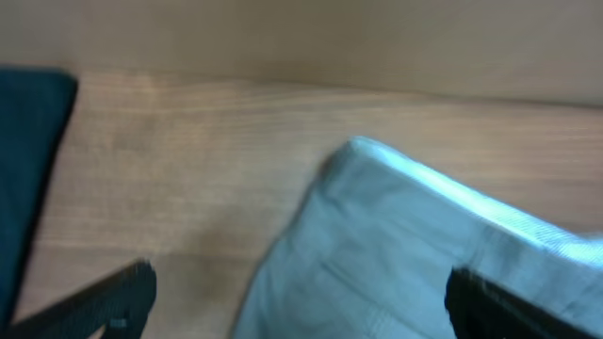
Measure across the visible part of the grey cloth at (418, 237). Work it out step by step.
Real span ≈ 26.4 cm
Endpoints: (280, 237), (580, 237)
Span in the image = 580 − 280 = 300 px
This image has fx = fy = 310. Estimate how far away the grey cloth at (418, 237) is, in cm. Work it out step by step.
Depth = focal length × real span / span in the image = 310 × 26.4 / 300 = 27.3 cm
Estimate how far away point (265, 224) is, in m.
0.26
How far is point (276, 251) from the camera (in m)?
0.25
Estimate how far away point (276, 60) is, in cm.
26.3
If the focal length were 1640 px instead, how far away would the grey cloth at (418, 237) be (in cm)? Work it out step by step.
Depth = focal length × real span / span in the image = 1640 × 26.4 / 300 = 144.3 cm
